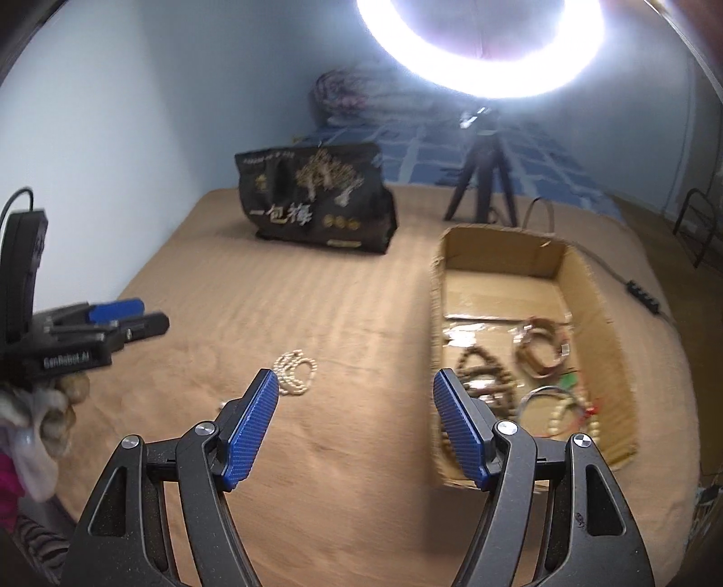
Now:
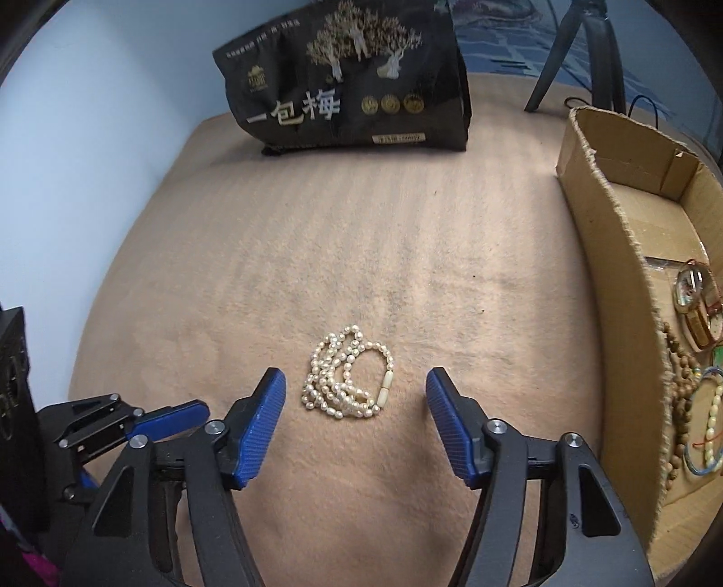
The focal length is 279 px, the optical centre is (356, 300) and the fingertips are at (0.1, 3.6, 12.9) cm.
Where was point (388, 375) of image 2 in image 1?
[312, 373]
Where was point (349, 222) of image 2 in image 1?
[305, 294]
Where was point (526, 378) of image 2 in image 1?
[387, 381]
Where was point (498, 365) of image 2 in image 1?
[371, 374]
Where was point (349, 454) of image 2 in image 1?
[286, 413]
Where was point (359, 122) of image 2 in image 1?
[321, 230]
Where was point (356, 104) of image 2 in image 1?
[321, 218]
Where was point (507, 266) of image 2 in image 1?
[386, 324]
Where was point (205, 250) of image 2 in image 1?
[209, 298]
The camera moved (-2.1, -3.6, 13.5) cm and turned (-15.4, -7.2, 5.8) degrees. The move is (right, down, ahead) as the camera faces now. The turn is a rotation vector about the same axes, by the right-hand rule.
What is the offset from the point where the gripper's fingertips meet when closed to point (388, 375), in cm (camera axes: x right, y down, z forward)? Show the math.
In image 1: (312, 373)
Lens distortion: small
Without the rotation = (312, 373) rotated by (15.4, 7.2, -5.8) degrees = (352, 298)
Disparity in y = 298 - 375 = -77 px
Pixels from centre = 298 - 300 = -2 px
Depth = (focal length × move down - pixels from centre × move ahead) / disparity = (279 × (-3.6) - (-2) × 13.5) / (-77) = (-1004.4 - (-27)) / (-77) = -977.4 / (-77) = 12.7 cm
Right of the camera = (x - centre x) × depth / focal length = (388 - 356) × 12.7 / 279 = 1.5 cm
Down from the camera = (y - centre y) × depth / focal length = (375 - 300) × 12.7 / 279 = 3.4 cm
Offset = (right, down, depth) - fingertips = (1.5, 3.4, 12.7) - (0.1, 3.6, 12.9) = (1.4, -0.2, -0.2) cm
Between the fingers? yes
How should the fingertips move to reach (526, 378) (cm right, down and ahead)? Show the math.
In image 1: (387, 381)
Lens distortion: too large to triangulate
Depth ≈ 11.5 cm
Right of the camera ≈ 8.4 cm
Down from the camera ≈ 3.9 cm
Offset = (right, down, depth) - fingertips = (8.4, 3.9, 11.5) - (0.1, 3.6, 12.9) = (8.3, 0.3, -1.4) cm
Between the fingers? no
